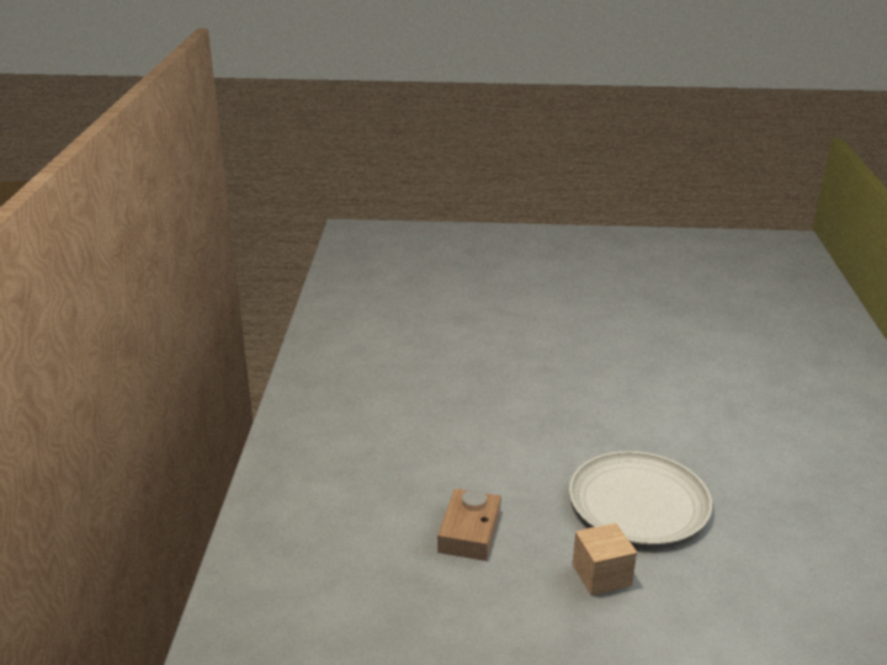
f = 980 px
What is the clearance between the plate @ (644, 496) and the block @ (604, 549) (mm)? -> 15 mm
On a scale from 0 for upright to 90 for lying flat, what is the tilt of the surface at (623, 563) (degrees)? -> 0 degrees
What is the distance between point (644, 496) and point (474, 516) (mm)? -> 227 mm
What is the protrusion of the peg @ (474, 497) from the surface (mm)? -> 9 mm
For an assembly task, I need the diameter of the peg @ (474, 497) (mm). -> 29 mm
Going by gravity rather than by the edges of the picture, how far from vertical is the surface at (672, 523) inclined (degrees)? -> 90 degrees
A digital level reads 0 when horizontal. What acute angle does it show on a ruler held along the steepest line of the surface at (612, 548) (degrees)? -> 0 degrees
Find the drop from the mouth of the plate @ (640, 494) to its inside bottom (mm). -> 12 mm
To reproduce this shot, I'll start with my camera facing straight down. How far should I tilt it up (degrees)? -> 59 degrees
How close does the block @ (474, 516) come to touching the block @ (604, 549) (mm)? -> 97 mm
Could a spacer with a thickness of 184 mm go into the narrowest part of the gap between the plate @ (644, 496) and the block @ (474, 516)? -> No
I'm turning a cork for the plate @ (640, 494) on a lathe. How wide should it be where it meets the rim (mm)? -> 167 mm
